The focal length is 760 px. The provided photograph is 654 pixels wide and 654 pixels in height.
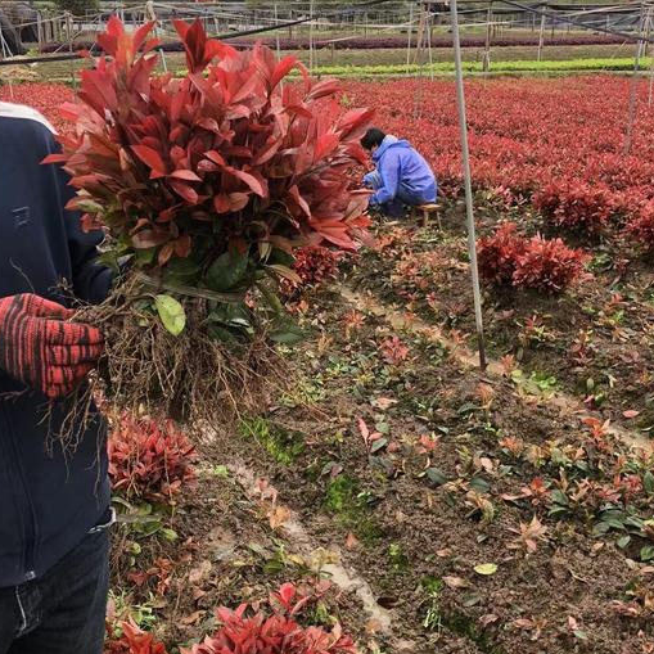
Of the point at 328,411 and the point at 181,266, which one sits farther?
the point at 328,411

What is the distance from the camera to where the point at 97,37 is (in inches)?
57.3

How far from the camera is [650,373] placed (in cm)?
483

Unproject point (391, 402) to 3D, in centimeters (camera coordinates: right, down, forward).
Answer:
(40, 47, 471)

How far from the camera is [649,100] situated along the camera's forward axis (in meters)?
15.2

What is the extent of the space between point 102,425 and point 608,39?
157ft

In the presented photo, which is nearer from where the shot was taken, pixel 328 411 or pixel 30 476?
pixel 30 476

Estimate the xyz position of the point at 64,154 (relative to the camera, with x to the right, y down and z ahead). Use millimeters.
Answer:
(-522, -343, 1502)

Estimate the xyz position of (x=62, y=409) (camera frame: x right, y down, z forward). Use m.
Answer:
(-0.55, 0.17, 1.58)

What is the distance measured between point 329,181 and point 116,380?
624 mm

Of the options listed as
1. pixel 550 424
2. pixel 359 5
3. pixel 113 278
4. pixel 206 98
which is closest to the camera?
pixel 206 98

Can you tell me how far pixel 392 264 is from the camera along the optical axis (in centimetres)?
704

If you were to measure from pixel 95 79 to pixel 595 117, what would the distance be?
1455 centimetres

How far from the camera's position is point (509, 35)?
47396 millimetres

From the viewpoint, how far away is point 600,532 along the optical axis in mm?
3527

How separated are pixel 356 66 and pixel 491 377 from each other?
31437 mm

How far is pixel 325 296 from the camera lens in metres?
6.57

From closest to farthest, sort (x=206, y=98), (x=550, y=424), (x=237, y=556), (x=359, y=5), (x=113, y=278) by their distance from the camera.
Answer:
(x=206, y=98) < (x=113, y=278) < (x=237, y=556) < (x=550, y=424) < (x=359, y=5)

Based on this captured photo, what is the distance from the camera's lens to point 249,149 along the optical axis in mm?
1463

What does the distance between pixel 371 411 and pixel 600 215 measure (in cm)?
357

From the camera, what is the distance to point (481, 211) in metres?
8.30

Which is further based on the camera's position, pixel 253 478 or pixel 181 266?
pixel 253 478

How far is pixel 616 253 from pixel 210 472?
4336 millimetres
